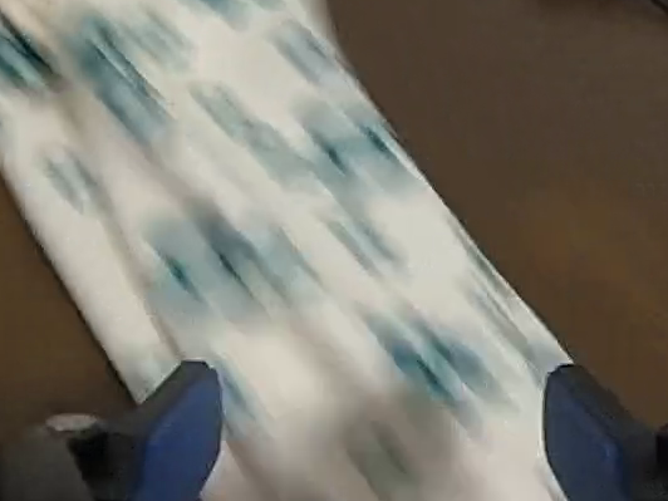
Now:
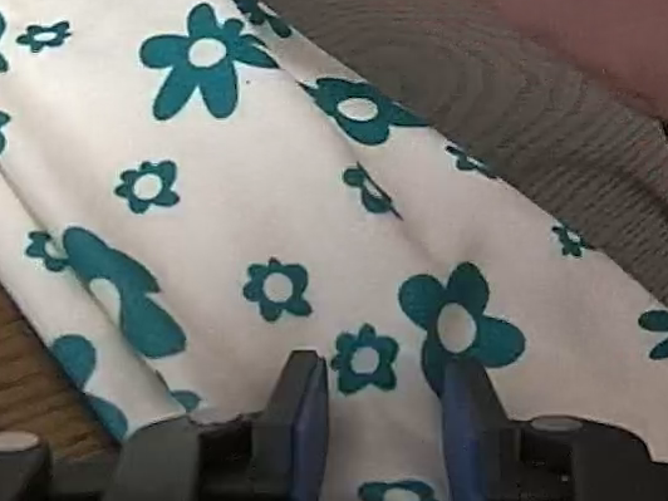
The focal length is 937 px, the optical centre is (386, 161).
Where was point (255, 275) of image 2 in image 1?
out of view
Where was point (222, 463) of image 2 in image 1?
on the gripper
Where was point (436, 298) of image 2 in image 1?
out of view
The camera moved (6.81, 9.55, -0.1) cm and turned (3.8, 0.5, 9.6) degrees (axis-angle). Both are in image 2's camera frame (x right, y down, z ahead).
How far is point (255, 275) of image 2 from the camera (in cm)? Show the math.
In image 1: out of view, so can't triangulate
Depth ≈ 17.0 cm
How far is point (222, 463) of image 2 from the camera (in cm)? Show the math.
In image 1: it moves with the camera, so can't triangulate
Depth ≈ 10.7 cm
